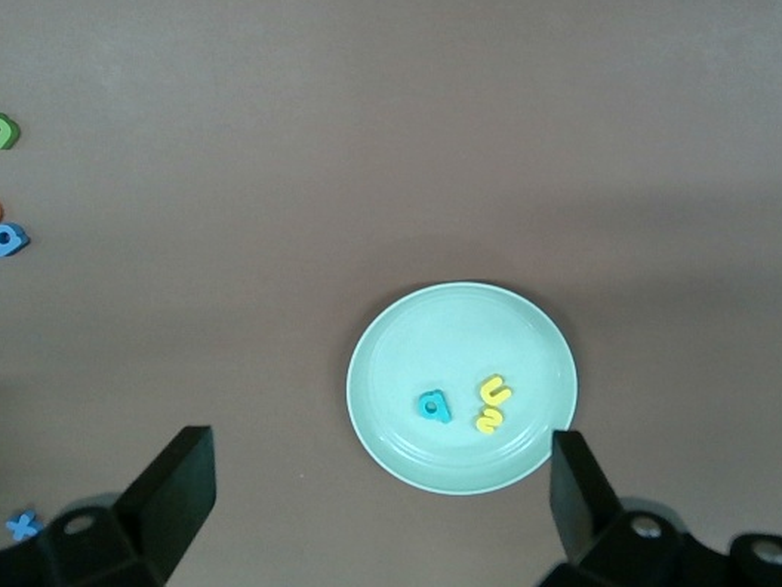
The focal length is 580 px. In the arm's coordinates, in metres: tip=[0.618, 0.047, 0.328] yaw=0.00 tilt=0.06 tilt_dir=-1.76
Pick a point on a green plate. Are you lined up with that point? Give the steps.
Green plate: at (391, 378)
Spot straight below the gripper: (413, 237)
Error right in the image ≈ -0.021 m
Error up in the image ≈ -0.127 m
Image right, in the arm's axes = (cos(yaw), sin(yaw)) = (cos(0.00), sin(0.00)) = (1.000, 0.000)
Image up, in the arm's axes = (-sin(yaw), cos(yaw)) = (0.000, 1.000)
Move = error right * image right + error up * image up = -0.021 * (1.000, 0.000) + (-0.127) * (0.000, 1.000) = (-0.021, -0.127) m
Goal = tip + move = (0.618, 0.047) + (-0.021, -0.127) = (0.597, -0.080) m
Length of the move = sqrt((-0.021)^2 + (-0.127)^2) = 0.129 m
Lined up (within 0.02 m)? 0.129 >= 0.02, so no
